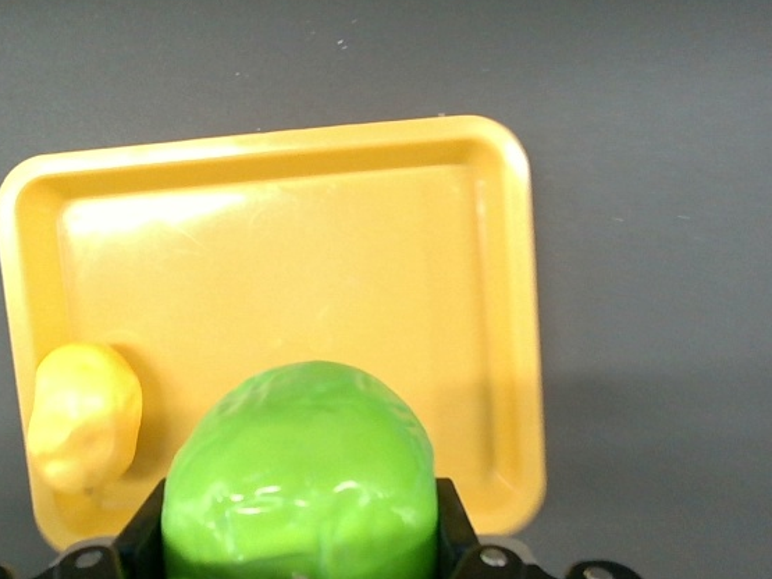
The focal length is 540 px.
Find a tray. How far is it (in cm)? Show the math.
Position in the image: (369, 247)
Edge pixels: (12, 349), (536, 321)
Size in pixels = sqrt((536 - 12)^2 + (349 - 321)^2) = 525 px
Real size: about 32.9 cm
Depth = focal length * real size / size in pixels = 540 * 32.9 / 525 = 33.8 cm
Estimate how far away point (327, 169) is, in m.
0.348
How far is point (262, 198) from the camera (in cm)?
35.7
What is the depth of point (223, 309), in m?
0.363
